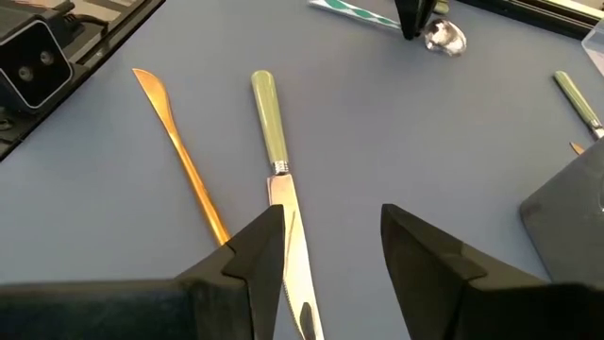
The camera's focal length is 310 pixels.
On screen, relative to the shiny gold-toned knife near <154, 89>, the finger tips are lower.
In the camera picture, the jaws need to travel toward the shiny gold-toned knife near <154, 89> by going up.
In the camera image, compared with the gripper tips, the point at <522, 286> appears lower.
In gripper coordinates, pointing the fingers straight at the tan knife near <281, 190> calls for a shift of 2.5 cm left and 3.5 cm down.
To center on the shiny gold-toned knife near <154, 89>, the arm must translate left.
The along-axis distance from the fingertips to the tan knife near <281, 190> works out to 10.2 cm.
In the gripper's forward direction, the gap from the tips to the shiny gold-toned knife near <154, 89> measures 15.9 cm.
